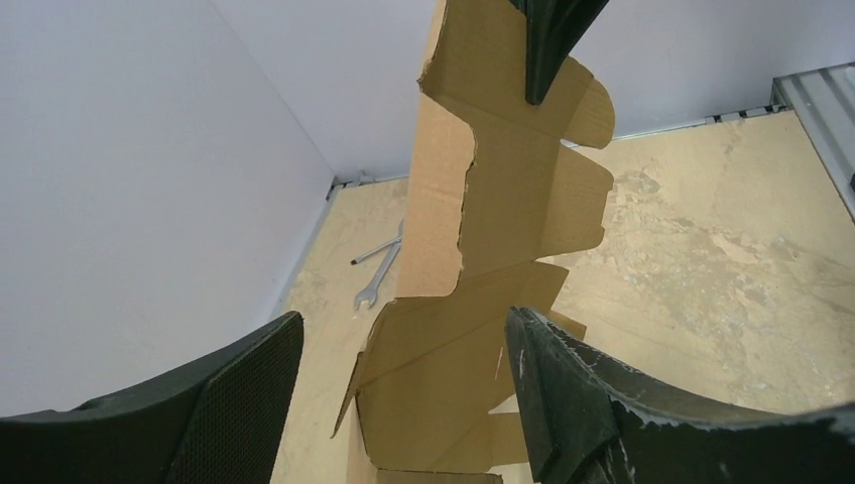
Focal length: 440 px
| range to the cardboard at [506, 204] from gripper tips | 0.131 m. |
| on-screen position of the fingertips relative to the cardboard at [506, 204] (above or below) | Below. |
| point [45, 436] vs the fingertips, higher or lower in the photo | Lower. |
